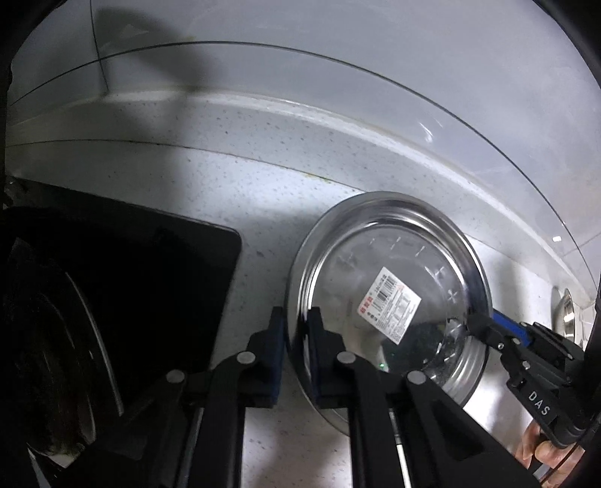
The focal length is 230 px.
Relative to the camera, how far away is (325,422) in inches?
4.78

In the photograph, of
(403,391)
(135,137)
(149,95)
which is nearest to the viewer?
(403,391)

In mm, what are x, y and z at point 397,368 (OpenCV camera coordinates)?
(72, 83, 140)

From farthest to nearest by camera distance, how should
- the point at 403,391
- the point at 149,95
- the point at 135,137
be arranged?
the point at 135,137, the point at 149,95, the point at 403,391

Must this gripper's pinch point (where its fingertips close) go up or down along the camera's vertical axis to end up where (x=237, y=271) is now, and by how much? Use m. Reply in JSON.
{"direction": "up", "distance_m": 0.022}

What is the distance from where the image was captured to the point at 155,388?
0.187ft

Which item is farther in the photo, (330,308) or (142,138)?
(142,138)

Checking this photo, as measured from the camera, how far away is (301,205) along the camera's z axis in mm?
177

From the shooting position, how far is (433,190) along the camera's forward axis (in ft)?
0.547

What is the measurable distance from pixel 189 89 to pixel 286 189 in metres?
0.121

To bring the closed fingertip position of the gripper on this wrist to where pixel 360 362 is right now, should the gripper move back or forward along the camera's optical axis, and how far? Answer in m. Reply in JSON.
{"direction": "back", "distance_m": 0.055}

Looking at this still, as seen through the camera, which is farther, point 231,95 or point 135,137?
point 135,137

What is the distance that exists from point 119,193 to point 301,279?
17.5 cm

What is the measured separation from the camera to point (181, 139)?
0.552 ft

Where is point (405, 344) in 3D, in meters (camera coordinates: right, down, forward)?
(0.079, 0.067, 0.148)

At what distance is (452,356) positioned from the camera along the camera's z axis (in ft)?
0.459

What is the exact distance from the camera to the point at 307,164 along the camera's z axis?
17.7 centimetres

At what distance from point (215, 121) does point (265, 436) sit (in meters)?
0.229

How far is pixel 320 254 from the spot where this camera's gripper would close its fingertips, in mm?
40

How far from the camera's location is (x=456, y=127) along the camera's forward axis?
11.9 cm

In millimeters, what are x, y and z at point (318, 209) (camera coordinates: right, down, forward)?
(16, -34, 178)

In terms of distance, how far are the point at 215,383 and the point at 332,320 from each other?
94mm

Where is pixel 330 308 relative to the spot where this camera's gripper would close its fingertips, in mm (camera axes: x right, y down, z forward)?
(21, 0, 14)

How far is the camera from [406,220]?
164 mm

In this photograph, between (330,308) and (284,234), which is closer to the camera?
(330,308)

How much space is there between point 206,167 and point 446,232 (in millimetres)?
208

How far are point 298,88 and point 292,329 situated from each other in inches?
6.04
